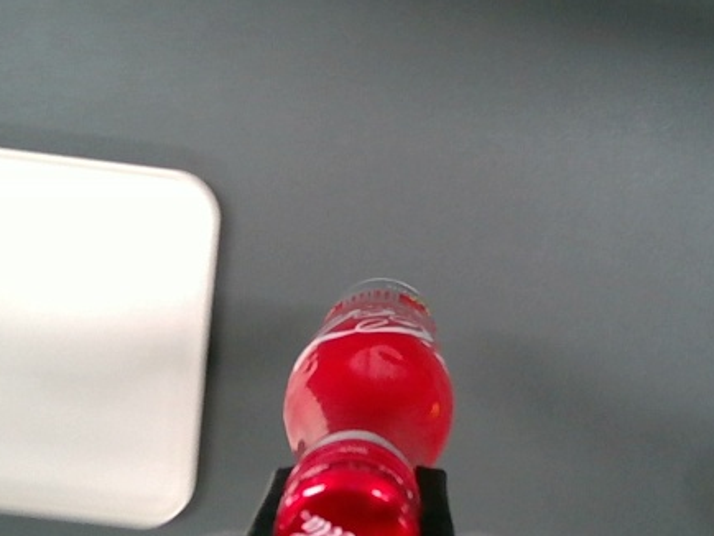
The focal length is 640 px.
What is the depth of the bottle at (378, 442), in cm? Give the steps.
Actual size ~ 4.5 cm
Edges: (288, 436), (442, 447)
Apparent size = sqrt((442 - 288)**2 + (447 - 436)**2) = 154 px
Depth = focal length * actual size / apparent size = 640 * 4.5 / 154 = 18.7 cm
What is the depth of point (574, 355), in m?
0.460
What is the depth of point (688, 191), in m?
0.452
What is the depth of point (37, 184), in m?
0.432
